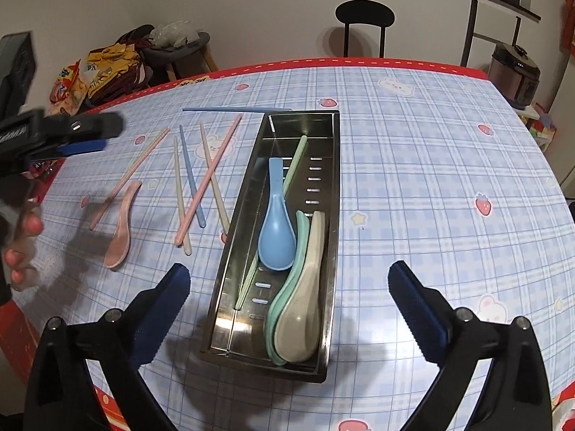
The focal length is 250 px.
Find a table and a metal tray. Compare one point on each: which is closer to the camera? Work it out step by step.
Table: at (429, 176), depth: about 26.1 cm
Metal tray: at (329, 248), depth: about 19.5 cm
Depths: 19.5 < 26.1
Answer: metal tray
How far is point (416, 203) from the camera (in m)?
0.24
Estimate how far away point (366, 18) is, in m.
0.78
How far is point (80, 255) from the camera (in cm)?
27.2
